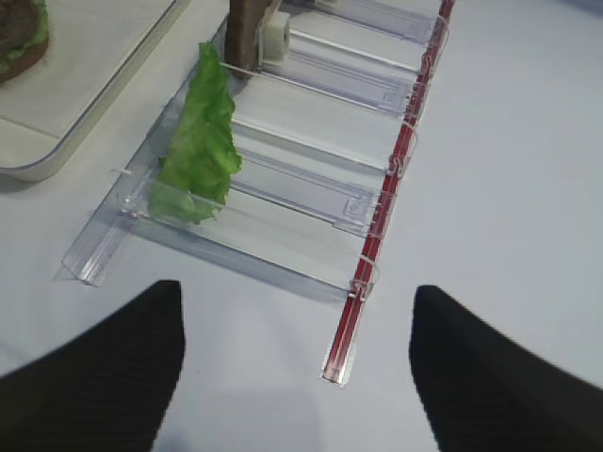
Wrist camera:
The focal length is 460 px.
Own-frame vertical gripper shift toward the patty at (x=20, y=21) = up
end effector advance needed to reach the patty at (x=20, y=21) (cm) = 27.5
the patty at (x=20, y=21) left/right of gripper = left
